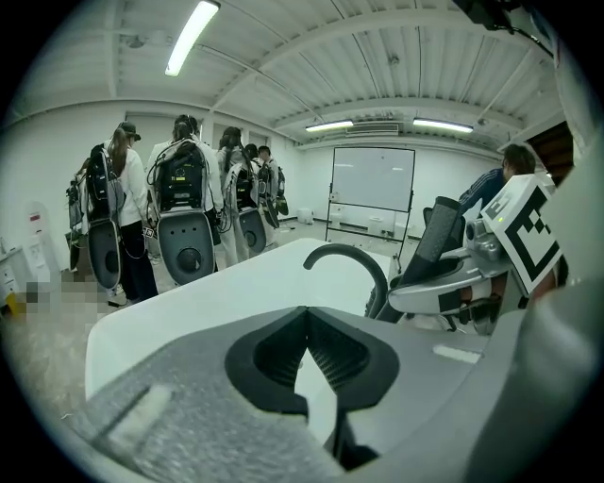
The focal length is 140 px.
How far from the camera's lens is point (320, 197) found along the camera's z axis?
14.063ft

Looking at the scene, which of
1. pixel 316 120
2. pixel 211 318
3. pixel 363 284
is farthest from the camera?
pixel 316 120

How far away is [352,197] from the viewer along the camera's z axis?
2016 mm

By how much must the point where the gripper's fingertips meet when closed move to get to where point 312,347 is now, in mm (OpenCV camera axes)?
(-2, 26, -21)

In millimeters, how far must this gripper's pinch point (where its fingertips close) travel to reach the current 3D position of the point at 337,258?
848

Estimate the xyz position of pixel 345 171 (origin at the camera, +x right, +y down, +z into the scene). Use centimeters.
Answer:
(62.1, -101.3, 196.0)

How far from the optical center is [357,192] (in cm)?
196.7

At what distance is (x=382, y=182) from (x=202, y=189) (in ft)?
6.768

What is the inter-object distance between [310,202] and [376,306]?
4480 mm

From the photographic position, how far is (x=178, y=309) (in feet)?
1.420

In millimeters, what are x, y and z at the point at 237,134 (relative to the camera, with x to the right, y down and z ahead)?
(-575, -903, 998)

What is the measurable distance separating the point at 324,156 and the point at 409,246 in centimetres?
336.7

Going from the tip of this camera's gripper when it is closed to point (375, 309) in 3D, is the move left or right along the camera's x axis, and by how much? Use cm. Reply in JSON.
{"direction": "right", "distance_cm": 14.2}

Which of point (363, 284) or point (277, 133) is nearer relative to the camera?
point (363, 284)

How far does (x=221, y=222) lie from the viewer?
1.121 m

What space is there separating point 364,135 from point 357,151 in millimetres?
1807

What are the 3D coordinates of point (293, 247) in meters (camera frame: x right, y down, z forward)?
(-0.075, 0.064, 1.049)

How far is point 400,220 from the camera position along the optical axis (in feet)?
9.937

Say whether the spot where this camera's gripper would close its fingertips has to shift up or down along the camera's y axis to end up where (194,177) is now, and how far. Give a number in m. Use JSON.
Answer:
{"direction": "up", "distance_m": 0.430}

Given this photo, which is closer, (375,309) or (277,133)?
(375,309)

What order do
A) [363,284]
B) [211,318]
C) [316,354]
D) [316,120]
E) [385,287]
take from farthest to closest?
[316,120] > [363,284] > [211,318] > [385,287] > [316,354]

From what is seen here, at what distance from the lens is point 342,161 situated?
1.945 m

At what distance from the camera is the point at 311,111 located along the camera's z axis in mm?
2251

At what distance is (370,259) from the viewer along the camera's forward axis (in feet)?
0.828

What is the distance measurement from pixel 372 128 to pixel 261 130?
2.684 metres

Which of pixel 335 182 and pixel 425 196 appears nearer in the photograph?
pixel 335 182

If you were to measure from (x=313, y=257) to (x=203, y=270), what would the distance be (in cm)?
87.5
